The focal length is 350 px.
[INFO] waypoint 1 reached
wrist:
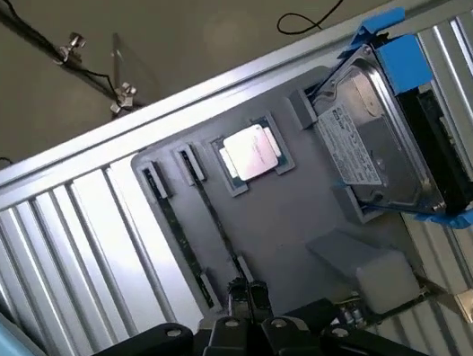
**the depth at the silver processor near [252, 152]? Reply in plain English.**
It's roughly 31.8 centimetres from the lens.

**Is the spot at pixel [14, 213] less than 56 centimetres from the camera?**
yep

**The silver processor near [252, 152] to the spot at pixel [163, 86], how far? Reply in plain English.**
~90.8 centimetres

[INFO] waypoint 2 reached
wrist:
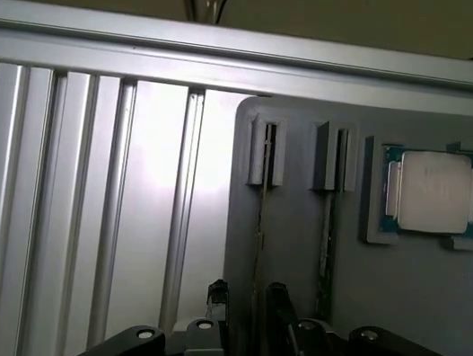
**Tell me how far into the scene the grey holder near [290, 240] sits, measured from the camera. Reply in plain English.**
19.6 centimetres from the camera.

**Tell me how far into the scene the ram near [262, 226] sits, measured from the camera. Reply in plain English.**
19.4 centimetres.

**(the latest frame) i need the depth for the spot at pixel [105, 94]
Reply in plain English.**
The depth is 19.8 centimetres.

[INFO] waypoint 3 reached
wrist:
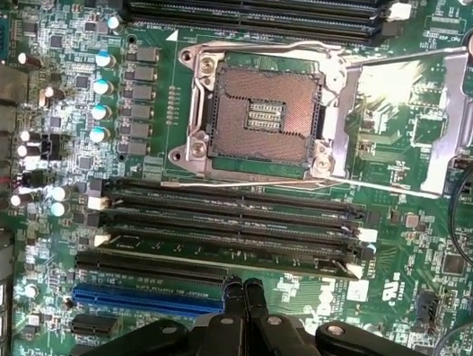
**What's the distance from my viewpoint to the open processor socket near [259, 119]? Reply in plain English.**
Estimated at 20.0 centimetres.

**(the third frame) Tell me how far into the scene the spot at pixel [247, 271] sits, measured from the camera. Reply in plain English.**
I'd estimate 20.8 centimetres.

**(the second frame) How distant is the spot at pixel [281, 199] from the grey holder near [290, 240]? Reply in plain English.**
Just about 2.3 centimetres.

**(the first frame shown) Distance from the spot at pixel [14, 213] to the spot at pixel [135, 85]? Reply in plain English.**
I'd say 88.9 centimetres.

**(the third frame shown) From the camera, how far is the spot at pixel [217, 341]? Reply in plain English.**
Somewhere near 9.2 centimetres.

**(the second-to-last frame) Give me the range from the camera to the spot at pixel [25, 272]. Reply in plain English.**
That's 18.9 centimetres.

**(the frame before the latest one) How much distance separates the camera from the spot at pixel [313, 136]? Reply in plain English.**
Its depth is about 20.0 centimetres.

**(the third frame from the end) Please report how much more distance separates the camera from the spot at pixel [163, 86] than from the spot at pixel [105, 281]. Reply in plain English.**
81.7 centimetres farther.

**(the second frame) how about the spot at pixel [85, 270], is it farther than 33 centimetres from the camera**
nope

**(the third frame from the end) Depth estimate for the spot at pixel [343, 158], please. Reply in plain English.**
Approximately 28.5 centimetres.

